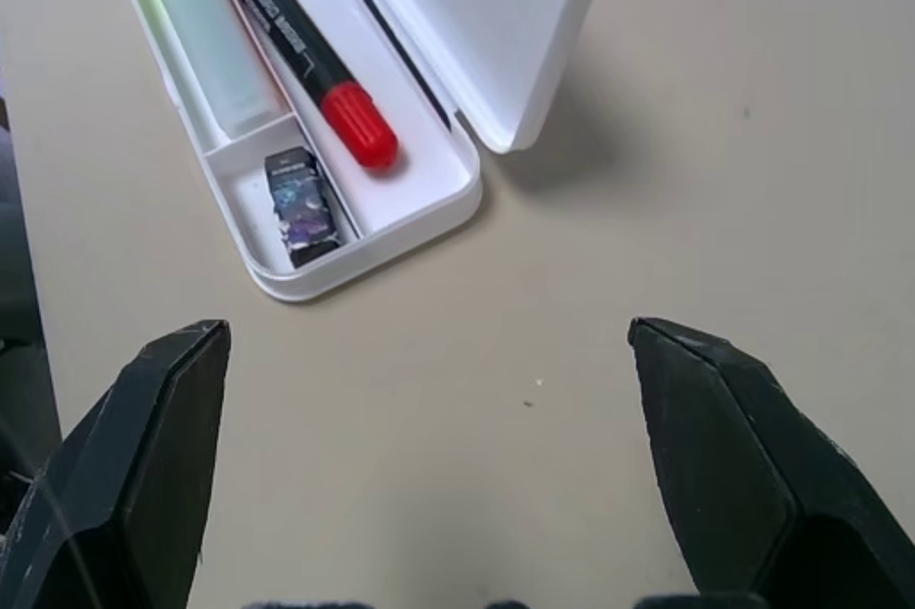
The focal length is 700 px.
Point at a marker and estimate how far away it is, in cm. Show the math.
Location: (342, 100)
Edges: (294, 71), (329, 45)
Span in pixels = sqrt((329 - 294)**2 + (71 - 45)**2) = 44 px
True span ~ 1.6 cm
Distance = focal length * true span / span in pixels = 700 * 1.6 / 44 = 25.5 cm
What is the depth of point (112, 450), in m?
0.085
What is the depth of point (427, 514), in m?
0.200
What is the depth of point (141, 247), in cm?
25.3
